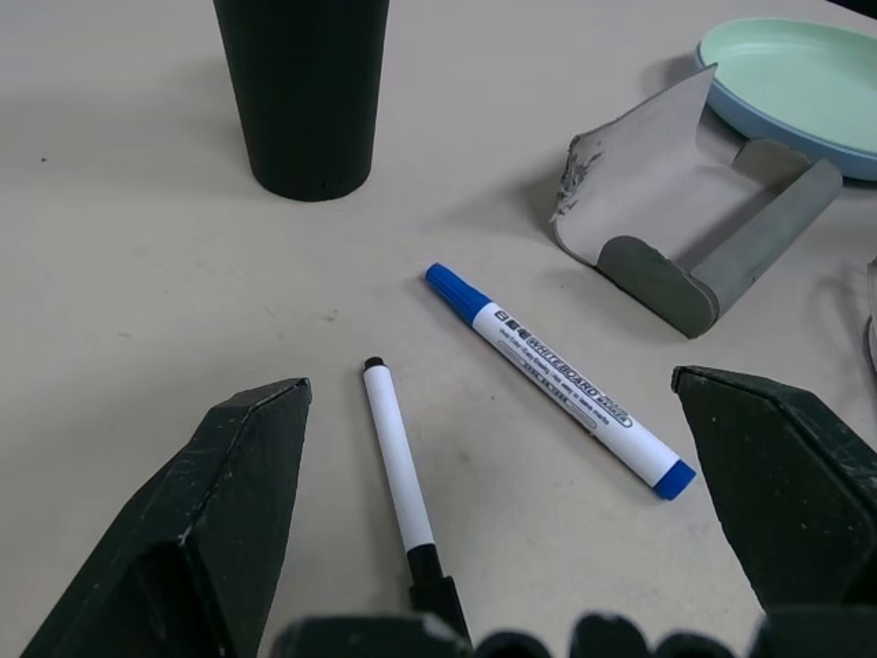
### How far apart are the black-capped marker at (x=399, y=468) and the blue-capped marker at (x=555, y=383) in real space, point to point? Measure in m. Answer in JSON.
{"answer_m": 0.058}

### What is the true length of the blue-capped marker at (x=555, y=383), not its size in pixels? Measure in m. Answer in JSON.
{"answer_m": 0.111}

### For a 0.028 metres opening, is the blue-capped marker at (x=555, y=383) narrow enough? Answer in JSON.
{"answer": true}

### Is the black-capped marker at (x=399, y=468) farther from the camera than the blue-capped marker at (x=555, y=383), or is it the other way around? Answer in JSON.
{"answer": "blue-capped marker"}

